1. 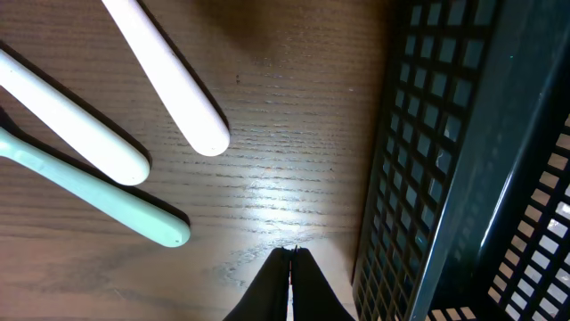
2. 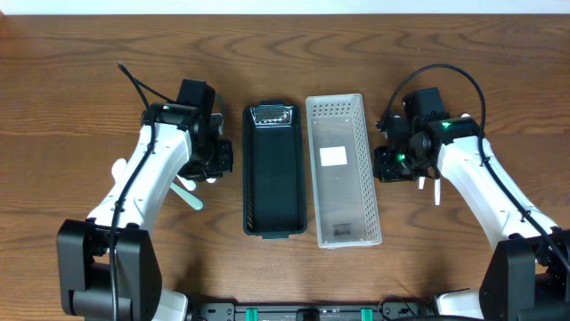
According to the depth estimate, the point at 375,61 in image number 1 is 15.5cm from the camera.
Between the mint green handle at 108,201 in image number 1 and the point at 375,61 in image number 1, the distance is 16.8cm.
